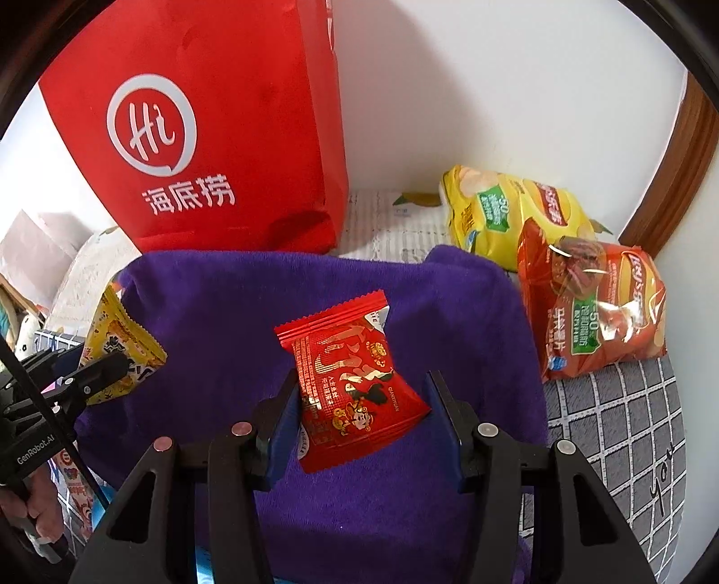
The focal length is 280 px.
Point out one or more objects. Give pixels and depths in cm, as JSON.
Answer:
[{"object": "white wall", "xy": [494, 90], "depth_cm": 18.8}, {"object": "red packet", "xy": [355, 387], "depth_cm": 10.2}]

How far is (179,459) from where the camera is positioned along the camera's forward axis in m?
0.060

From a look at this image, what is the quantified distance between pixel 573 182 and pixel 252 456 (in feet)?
1.358

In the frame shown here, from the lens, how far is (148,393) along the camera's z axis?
0.171 m

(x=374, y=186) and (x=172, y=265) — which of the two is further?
(x=374, y=186)

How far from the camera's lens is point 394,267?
19.3cm

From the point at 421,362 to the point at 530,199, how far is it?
175 millimetres

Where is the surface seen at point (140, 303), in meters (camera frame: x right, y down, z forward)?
(-0.214, -0.002, 0.200)

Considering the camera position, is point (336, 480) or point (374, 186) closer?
point (336, 480)

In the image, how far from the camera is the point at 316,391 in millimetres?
102

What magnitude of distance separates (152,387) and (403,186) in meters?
0.326

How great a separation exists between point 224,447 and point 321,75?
0.195 metres

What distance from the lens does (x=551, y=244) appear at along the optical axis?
0.164 metres

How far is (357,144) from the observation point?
0.835ft

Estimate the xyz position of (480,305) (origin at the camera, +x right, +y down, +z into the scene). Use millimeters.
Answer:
(77, 0, 175)

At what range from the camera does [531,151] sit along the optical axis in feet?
0.782

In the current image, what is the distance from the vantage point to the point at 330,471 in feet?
0.485

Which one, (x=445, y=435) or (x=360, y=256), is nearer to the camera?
(x=445, y=435)
